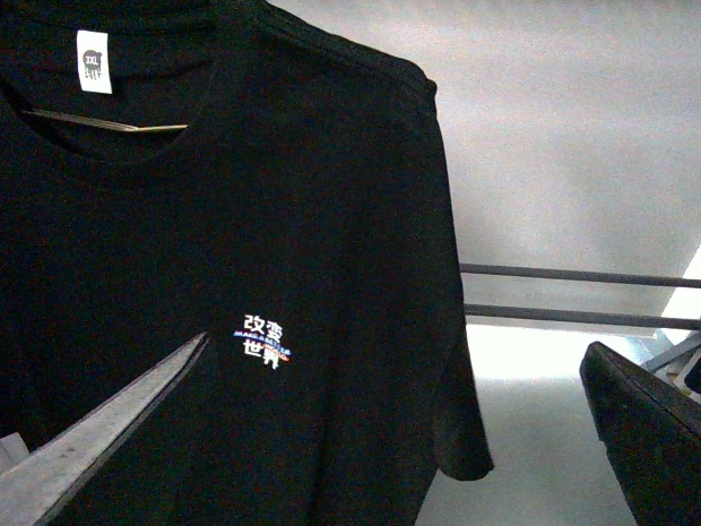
Give me the depth of point (x=418, y=198). (in inches)
Answer:
10.7 inches
Give me the range from the camera to point (x=269, y=71). (in inches)
Answer:
9.4 inches
How far into the scene is point (x=396, y=413), counting from the camera? (in inches)
Answer:
13.7 inches
Quick one: depth of point (x=219, y=77)? (in inches)
Answer:
9.3 inches
How much more depth does point (x=451, y=322) have than point (x=369, y=172)? (in inches)
Answer:
1.8 inches
